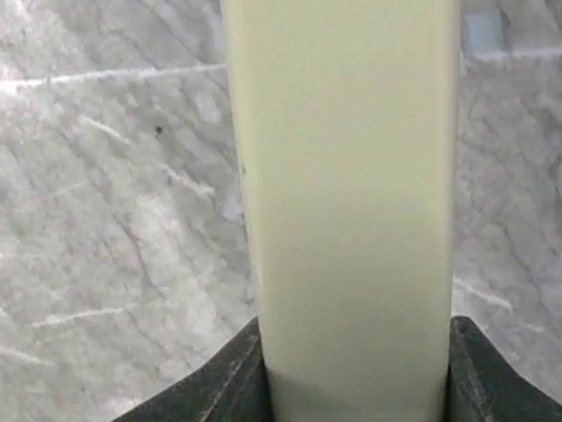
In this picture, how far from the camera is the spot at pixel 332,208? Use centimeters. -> 9.8 cm.
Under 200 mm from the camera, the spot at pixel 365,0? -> yes
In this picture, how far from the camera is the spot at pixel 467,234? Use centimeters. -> 24.4 cm from the camera.
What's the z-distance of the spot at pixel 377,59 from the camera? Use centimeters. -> Maybe 8.7 cm.
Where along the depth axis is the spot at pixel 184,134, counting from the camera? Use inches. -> I'd estimate 9.7 in.
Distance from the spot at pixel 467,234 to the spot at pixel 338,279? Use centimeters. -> Just about 15.0 cm.
